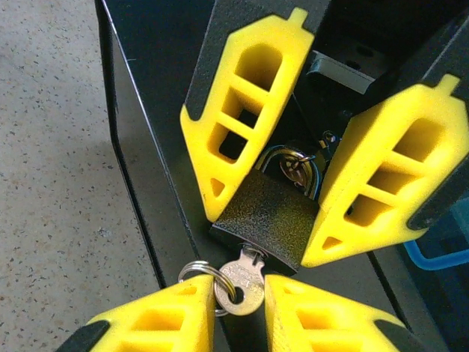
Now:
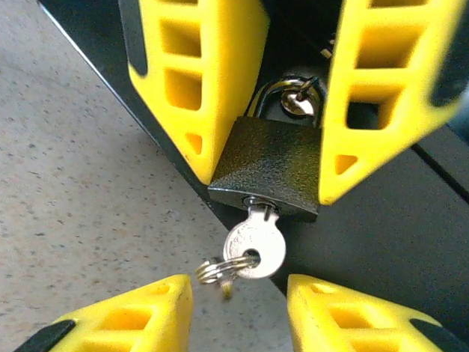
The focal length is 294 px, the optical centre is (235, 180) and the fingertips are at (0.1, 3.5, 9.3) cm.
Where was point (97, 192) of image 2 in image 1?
[27, 196]
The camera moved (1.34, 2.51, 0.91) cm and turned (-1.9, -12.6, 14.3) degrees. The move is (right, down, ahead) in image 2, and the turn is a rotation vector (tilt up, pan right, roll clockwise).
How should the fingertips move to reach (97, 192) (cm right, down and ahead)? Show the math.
In image 1: (27, 196)
Lens distortion: small
With the camera's turn undone = (27, 196) rotated by (1.9, 12.6, -14.3) degrees = (120, 223)
Parallax in y = 223 − 192 = 31 px
Pixels from centre = 223 − 180 = 43 px
Depth = (focal length × move down − pixels from centre × move ahead) / parallax = (294 × 2.51 − 43 × 0.91) / 31 = (737.94 − 39.13) / 31 = 698.81 / 31 = 22.5 cm
Right of the camera = (x − centre x) × depth / focal length = (97 − 235) × 22.5 / 294 = -10.6 cm
Down from the camera = (y − centre y) × depth / focal length = (192 − 180) × 22.5 / 294 = 0.9 cm
Offset = (right, down, depth) − fingertips = (-10.6, 0.9, 22.5) − (0.1, 3.5, 9.3) = (-10.7, -2.6, 13.2) cm
Between the fingers? no
